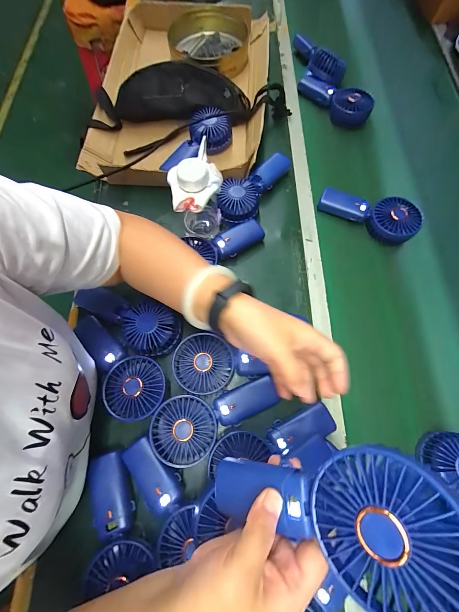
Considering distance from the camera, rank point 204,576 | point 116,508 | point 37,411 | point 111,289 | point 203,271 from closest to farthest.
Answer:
point 204,576
point 37,411
point 203,271
point 116,508
point 111,289

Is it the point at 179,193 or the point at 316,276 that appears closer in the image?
the point at 179,193

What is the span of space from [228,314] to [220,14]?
2.470ft

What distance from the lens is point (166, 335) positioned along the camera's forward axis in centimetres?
39.3

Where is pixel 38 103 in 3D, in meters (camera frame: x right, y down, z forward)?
(-1.006, -1.065, 1.384)

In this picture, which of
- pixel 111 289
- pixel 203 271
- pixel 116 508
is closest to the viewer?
pixel 203 271

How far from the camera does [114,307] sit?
42.1 cm

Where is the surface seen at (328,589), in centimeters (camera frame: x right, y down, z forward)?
(11.3, 32.5, 30.1)

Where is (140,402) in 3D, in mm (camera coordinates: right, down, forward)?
(-124, 133, 364)

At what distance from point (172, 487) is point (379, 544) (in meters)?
0.265

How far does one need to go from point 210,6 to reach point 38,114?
4.308 feet

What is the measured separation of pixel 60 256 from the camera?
26.0 centimetres

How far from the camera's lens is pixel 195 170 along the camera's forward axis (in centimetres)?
35.5

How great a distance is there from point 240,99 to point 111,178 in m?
0.310

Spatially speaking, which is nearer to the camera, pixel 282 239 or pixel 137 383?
pixel 137 383

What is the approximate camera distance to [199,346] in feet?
1.309

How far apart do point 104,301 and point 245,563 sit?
37.7cm

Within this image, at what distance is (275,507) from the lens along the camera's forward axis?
19.5cm

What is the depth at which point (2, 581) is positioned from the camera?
0.635 feet

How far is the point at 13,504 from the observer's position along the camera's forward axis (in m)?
0.198

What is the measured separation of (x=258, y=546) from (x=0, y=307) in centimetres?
26.1

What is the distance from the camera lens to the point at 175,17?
2.018ft

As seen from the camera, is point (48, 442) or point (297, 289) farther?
point (297, 289)
